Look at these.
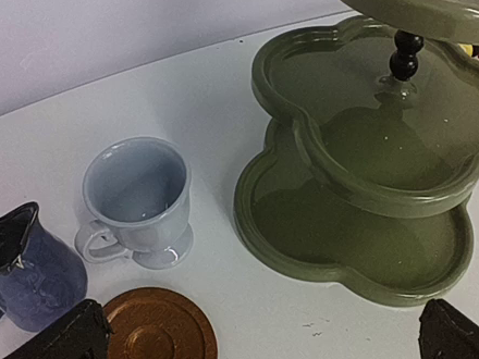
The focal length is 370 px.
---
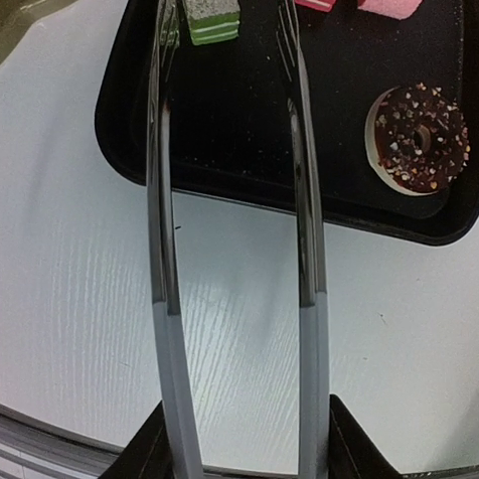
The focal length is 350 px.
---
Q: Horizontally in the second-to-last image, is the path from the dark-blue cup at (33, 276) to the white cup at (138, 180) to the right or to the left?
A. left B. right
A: B
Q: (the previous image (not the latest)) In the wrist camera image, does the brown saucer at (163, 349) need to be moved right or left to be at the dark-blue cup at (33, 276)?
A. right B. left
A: B
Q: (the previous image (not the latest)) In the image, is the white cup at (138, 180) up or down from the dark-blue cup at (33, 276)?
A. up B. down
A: A
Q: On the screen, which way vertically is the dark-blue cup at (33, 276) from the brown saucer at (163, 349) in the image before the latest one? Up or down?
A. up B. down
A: A
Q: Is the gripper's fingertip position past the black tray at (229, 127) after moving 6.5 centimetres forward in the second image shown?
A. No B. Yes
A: A
